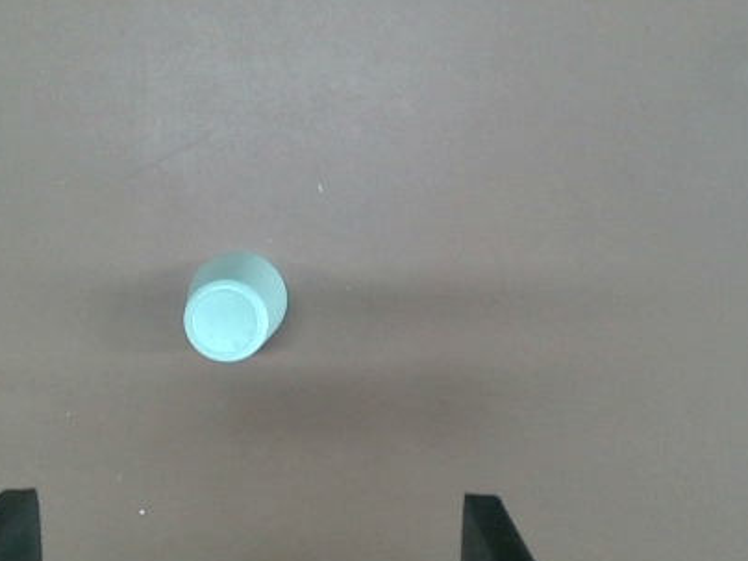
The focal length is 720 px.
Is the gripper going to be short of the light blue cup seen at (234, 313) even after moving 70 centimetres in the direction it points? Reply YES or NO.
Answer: NO
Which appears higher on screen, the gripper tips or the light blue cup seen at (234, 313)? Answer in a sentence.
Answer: The light blue cup seen at (234, 313) is higher in the image.
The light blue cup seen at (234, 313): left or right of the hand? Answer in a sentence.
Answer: For alignment with the light blue cup seen at (234, 313), the direction of travel is left.
